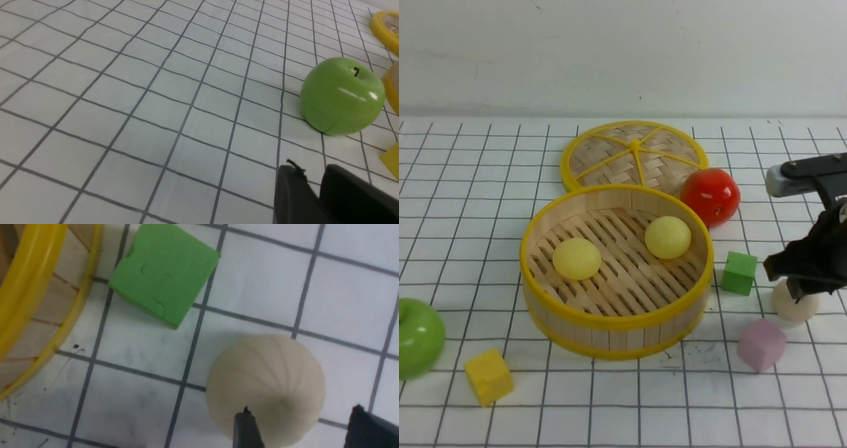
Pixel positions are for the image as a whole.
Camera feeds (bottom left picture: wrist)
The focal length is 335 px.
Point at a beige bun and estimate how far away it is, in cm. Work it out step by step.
Location: (266, 381)
Opposite edges: (209, 373), (322, 407)
Span in the image = sqrt((322 - 209)**2 + (407 - 373)**2) = 118 px
Real span ~ 5.1 cm
Depth = focal length * real span / span in the image = 335 * 5.1 / 118 = 14.5 cm
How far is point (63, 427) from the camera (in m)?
0.175
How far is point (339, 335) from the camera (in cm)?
17.6
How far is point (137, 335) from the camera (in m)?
0.175
